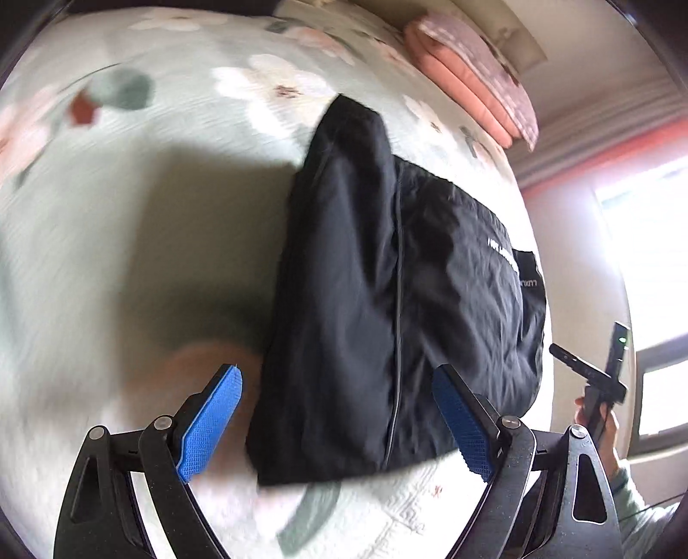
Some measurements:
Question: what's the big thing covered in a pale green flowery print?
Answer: it's a bed with floral bedding on it.

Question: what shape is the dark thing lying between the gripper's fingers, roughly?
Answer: it's roughly rectangular, with a narrower bit sticking up at the top left.

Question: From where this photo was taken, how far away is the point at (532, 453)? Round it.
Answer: 5 cm.

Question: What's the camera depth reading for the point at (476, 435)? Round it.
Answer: 7 cm.

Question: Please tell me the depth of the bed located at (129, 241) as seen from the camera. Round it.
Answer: 15 cm.

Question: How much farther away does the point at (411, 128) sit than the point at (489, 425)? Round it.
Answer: 36 cm.

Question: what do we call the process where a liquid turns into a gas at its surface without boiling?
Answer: evaporation

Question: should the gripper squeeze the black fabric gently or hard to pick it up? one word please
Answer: gently

